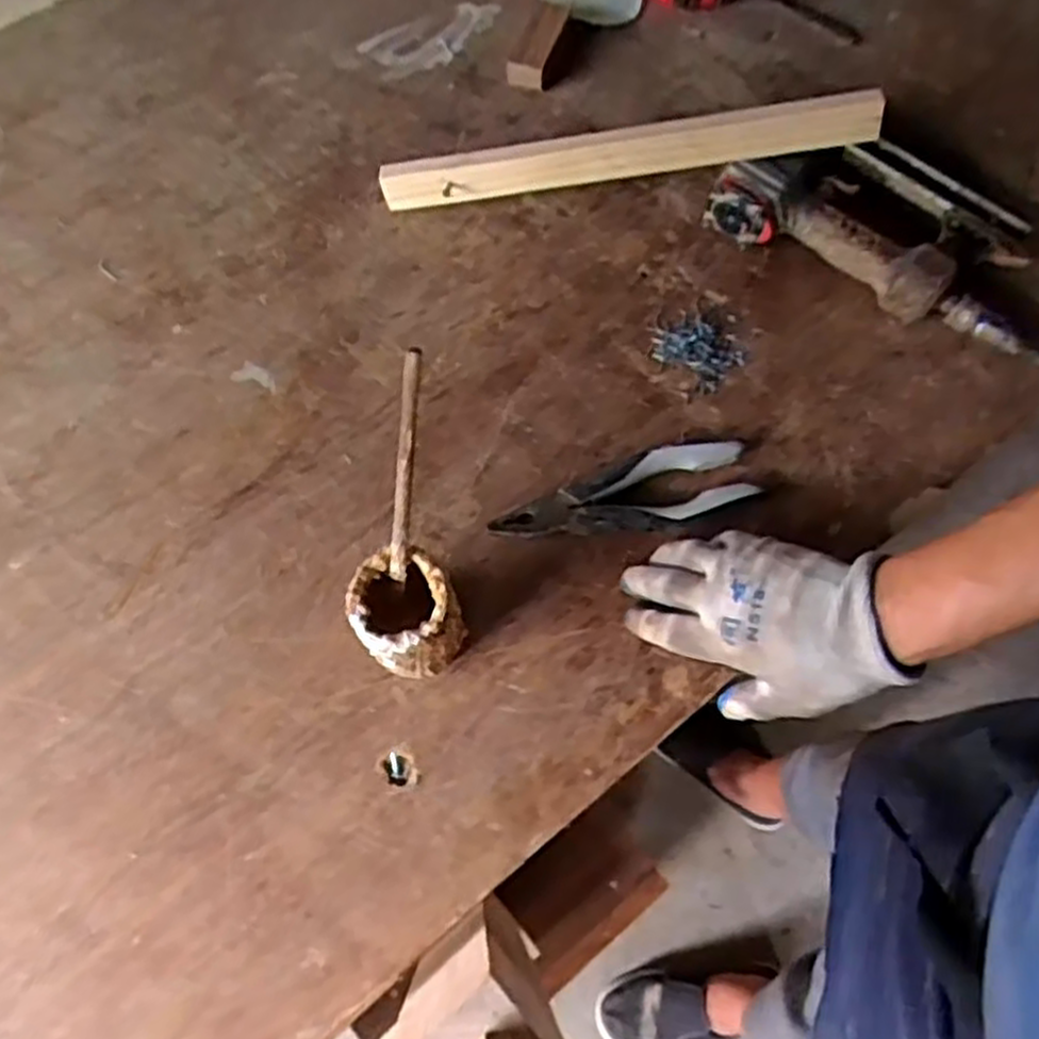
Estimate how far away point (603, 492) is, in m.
0.575
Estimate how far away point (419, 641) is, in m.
0.505
